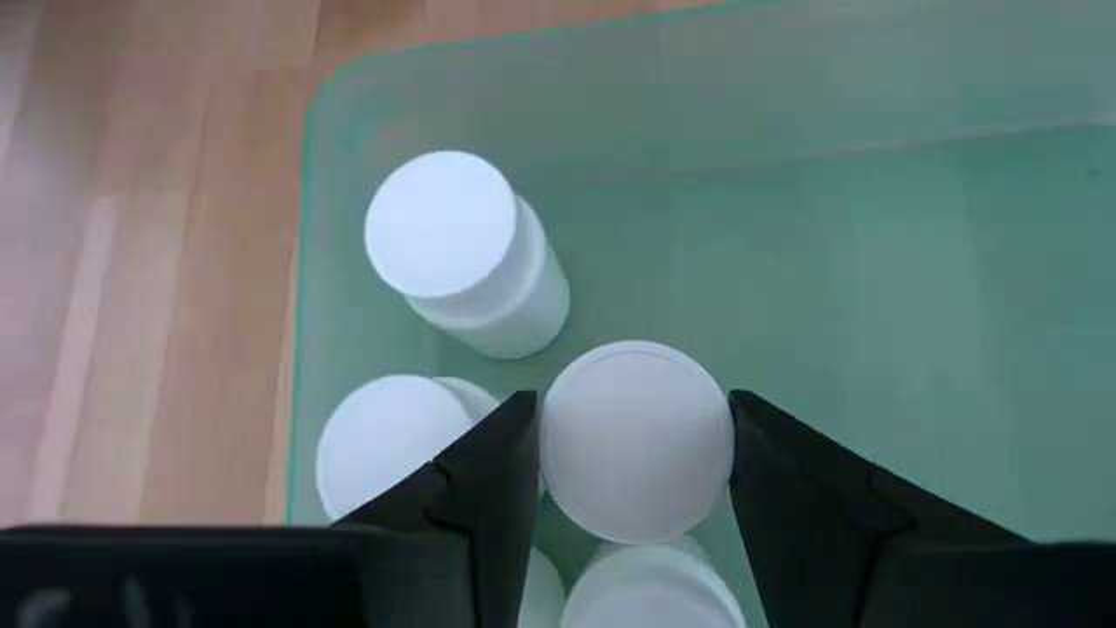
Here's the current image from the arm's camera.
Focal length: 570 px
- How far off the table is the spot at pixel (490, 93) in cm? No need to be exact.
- 0 cm
